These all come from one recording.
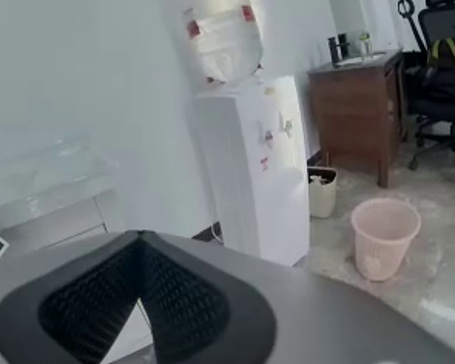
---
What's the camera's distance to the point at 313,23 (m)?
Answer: Roughly 1.651 m
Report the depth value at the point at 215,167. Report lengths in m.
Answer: Roughly 0.988 m
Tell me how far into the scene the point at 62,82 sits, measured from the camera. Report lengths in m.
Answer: Roughly 0.680 m
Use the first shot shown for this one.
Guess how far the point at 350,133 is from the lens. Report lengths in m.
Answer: Roughly 1.513 m
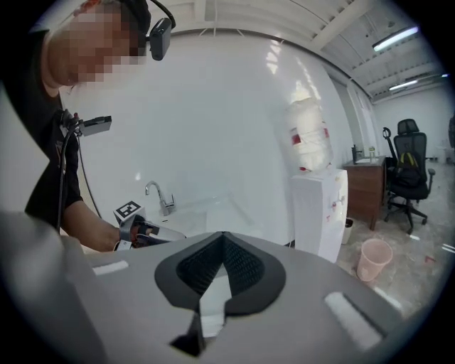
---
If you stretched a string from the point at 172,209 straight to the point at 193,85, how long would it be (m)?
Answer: Roughly 1.050 m
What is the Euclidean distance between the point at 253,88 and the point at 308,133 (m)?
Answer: Roughly 0.693 m
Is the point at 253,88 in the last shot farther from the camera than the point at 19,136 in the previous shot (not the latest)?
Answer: Yep
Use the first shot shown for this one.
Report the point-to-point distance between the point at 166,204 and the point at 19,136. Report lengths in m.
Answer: Roughly 0.743 m
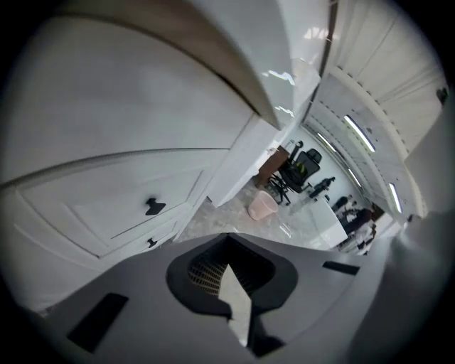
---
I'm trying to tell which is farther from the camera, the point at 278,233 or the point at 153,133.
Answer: The point at 278,233
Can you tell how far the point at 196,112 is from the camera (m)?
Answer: Roughly 0.105 m
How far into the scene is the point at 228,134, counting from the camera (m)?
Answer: Roughly 0.186 m
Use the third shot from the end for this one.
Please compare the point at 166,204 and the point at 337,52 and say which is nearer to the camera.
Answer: The point at 166,204
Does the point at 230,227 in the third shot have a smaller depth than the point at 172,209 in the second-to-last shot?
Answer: Nope
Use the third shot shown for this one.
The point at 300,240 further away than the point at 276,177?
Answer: Nope
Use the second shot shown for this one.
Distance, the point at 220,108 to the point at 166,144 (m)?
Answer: Roughly 0.520 m
